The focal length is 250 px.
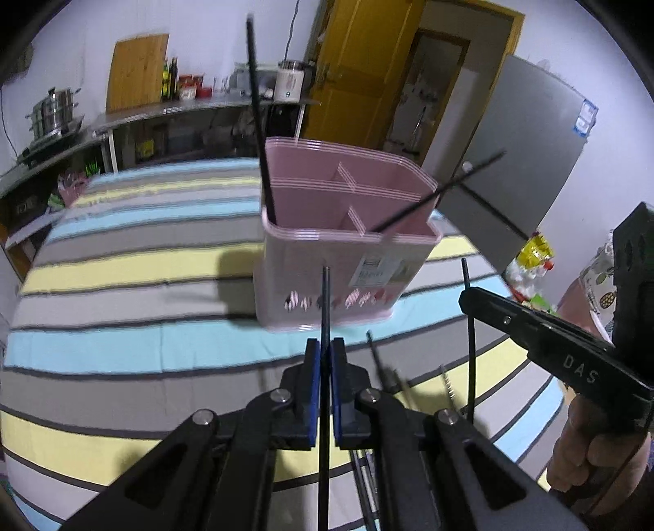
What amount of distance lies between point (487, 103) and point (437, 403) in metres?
1.231

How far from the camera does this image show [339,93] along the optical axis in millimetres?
1300

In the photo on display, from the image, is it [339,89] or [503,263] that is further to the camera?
[339,89]

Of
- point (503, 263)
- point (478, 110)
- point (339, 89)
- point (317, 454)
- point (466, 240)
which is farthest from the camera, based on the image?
point (478, 110)

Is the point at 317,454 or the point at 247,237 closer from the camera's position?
the point at 317,454

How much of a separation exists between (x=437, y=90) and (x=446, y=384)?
430.3cm

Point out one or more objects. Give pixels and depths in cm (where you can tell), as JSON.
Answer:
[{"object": "yellow door", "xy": [355, 73], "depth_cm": 122.5}, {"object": "striped tablecloth", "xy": [122, 306], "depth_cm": 19.3}, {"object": "grey fridge", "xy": [522, 155], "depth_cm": 72.6}, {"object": "black chopstick", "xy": [325, 302]}, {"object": "kitchen counter", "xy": [122, 119]}, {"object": "pink divided utensil basket", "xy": [348, 253], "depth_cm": 17.6}]

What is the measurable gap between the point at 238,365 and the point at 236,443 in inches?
5.90

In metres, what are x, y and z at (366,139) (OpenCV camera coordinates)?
(0.350, -1.149, 1.798)

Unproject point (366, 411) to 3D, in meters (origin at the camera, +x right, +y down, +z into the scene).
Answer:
(0.014, 0.043, 0.074)

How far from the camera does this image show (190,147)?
45.62 inches

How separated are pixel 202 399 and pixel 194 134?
1.483 metres

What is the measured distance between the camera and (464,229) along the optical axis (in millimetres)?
1102

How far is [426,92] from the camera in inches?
113.44

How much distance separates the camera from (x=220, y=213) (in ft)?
1.045

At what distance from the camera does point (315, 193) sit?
0.182 metres

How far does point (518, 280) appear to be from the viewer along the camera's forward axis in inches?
41.27

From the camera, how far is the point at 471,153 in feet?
3.019
